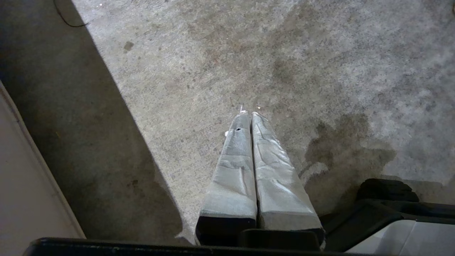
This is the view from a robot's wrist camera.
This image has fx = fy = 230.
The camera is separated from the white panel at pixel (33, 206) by 35.3cm.
